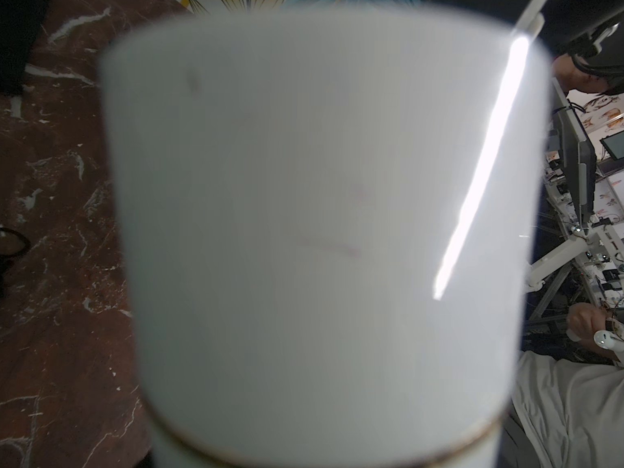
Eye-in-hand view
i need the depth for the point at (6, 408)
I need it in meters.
About 0.252 meters
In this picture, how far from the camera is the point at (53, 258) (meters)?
About 0.305 meters
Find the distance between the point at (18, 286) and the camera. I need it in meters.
About 0.282 meters
